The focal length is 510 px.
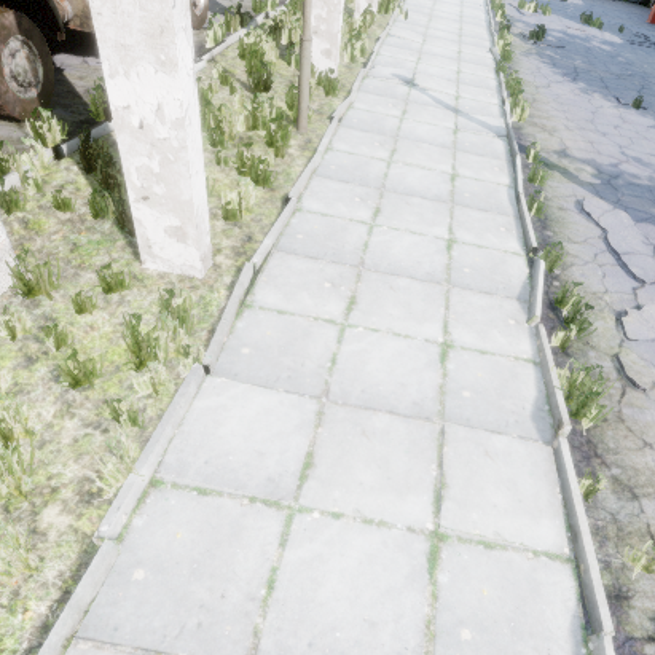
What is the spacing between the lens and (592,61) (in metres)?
15.1

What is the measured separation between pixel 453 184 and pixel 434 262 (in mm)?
2247

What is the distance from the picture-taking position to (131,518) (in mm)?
3407

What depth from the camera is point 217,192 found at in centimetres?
672

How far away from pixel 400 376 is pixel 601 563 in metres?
2.13

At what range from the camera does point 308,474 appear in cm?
372

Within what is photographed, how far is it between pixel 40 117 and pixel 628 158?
9.65 meters

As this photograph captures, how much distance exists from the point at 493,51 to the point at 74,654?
51.0ft

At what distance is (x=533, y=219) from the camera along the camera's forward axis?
7049mm

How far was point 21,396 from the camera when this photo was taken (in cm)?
410

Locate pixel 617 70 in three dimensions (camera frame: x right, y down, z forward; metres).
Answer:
(8.70, -7.64, 14.64)

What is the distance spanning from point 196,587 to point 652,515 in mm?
3318

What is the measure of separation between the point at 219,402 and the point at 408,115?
24.7 feet

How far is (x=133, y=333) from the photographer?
4329 mm

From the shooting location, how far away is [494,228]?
6.73 meters

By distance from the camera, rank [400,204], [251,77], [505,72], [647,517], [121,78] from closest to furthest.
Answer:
[647,517] → [121,78] → [400,204] → [251,77] → [505,72]

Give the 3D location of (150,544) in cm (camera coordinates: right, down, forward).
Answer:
(-108, 136, 328)

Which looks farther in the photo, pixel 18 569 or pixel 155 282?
pixel 155 282

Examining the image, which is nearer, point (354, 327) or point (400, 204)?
point (354, 327)

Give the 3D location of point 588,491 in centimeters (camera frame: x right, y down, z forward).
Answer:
(200, 126, 362)

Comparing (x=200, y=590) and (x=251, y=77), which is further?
(x=251, y=77)

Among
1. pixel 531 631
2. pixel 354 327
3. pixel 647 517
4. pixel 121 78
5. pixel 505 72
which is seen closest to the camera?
pixel 531 631

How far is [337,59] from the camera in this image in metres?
10.4
